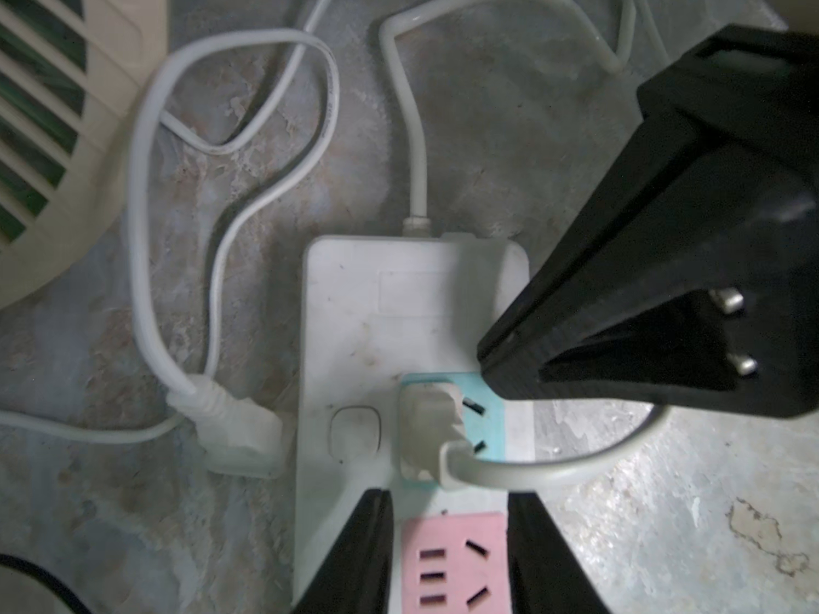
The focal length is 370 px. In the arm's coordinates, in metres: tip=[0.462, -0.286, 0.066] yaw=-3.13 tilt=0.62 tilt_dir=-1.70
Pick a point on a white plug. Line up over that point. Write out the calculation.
White plug: at (431, 419)
Where the gripper would land: (444, 477)
Gap right in the picture ≈ -0.004 m
Gap up in the picture ≈ 0.019 m
Picture right, in the arm's axes = (cos(yaw), sin(yaw)) = (cos(-3.13), sin(-3.13)) = (-1.000, -0.012)
Picture up, in the arm's axes = (-sin(yaw), cos(yaw)) = (0.012, -1.000)
Move = gap right · picture right + gap up · picture up = -0.004 · (-1.000, -0.012) + 0.019 · (0.012, -1.000) = (0.004, -0.019) m
Target = tip + move = (0.462, -0.286) + (0.004, -0.019) = (0.466, -0.305) m
Length of the move = √(0.004² + (-0.019)²) = 0.019 m
Lined up before the move (within 0.02 m)? 0.019 < 0.02, so yes
